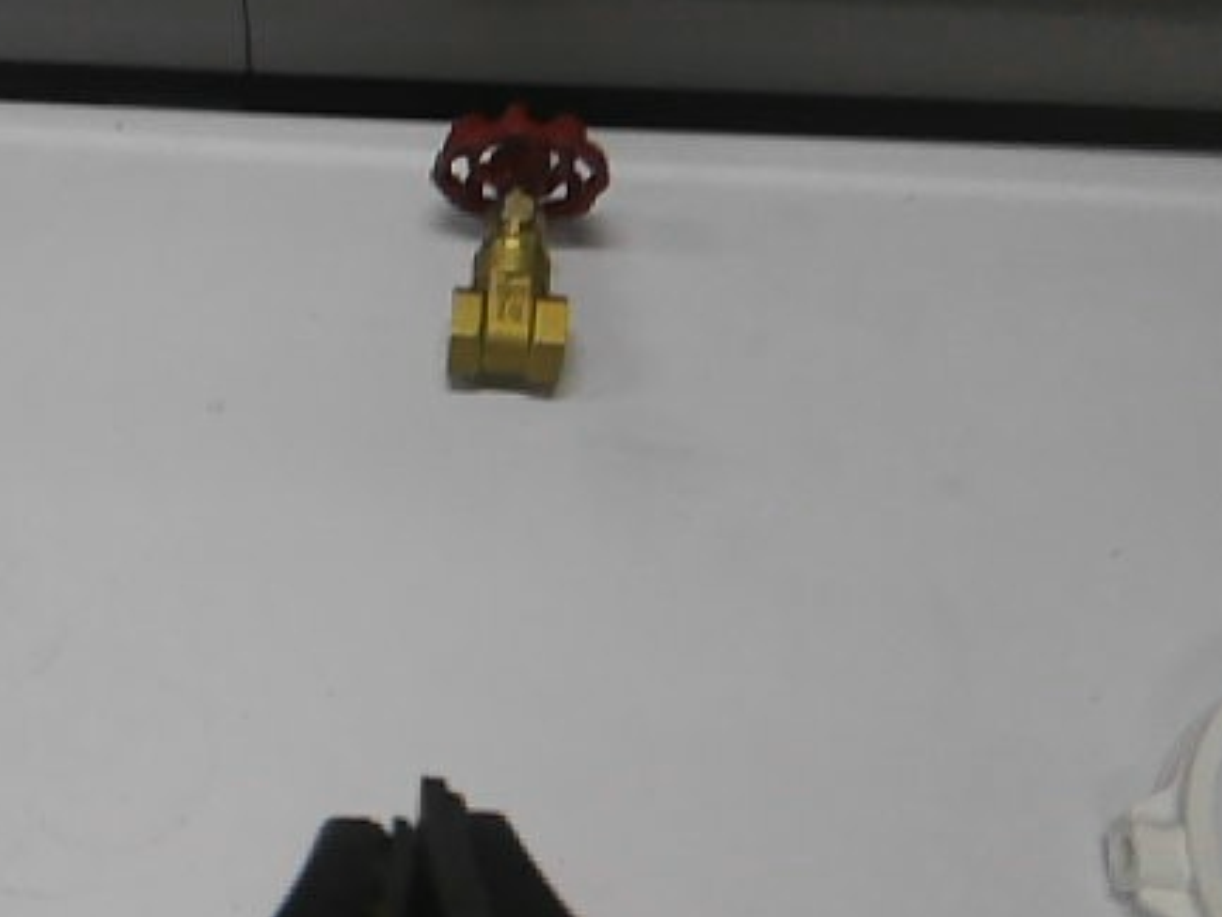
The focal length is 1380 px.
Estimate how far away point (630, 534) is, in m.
0.39
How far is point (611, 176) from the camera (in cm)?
41.5
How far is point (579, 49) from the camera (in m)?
0.45
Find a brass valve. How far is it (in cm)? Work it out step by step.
Location: (509, 325)
Opposite edges: (506, 382), (519, 190)
Apparent size = √((519 - 506)² + (382 - 190)²) = 192 px
Physical size ≈ 5.7 cm
Depth = focal length × physical size / apparent size = 1380 × 5.7 / 192 = 41.0 cm
